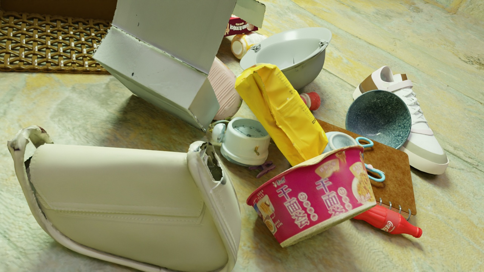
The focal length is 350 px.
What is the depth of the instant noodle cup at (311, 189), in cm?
47.2
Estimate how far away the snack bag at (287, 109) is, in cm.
55.7
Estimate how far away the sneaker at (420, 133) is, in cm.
77.5
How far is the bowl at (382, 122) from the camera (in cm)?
74.1
